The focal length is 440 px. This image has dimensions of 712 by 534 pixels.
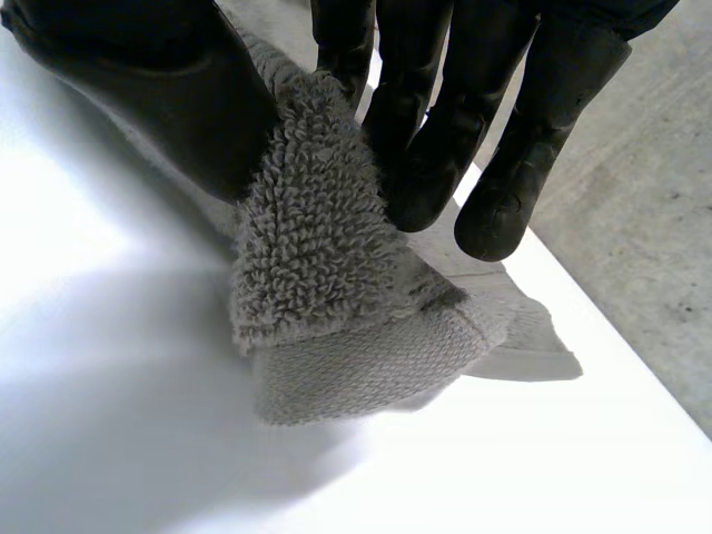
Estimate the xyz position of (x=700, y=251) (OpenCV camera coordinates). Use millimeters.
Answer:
(406, -13, 505)

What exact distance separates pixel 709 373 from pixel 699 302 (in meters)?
0.08

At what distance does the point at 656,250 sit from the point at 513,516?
0.42m

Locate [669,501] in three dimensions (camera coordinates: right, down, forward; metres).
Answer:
(0.269, 0.202, 0.369)

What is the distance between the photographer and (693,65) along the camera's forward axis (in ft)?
1.67

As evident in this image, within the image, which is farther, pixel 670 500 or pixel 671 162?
pixel 671 162

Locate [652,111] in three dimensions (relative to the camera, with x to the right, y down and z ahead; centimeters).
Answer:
(36.9, -18.6, 53.4)

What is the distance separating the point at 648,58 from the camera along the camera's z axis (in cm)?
53.6

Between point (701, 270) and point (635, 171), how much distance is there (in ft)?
0.46

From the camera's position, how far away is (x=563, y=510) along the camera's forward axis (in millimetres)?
293

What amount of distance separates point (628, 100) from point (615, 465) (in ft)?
1.45

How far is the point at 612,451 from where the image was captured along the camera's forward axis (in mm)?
368

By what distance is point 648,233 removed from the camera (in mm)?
538

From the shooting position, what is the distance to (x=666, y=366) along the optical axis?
526mm

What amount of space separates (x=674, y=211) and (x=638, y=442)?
285 mm

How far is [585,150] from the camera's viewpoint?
58.2cm

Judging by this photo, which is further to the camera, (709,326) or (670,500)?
(709,326)

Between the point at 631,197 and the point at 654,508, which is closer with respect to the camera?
the point at 654,508

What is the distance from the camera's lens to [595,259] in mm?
575

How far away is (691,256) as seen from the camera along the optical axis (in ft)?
1.68

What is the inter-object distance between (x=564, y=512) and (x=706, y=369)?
34.3 centimetres
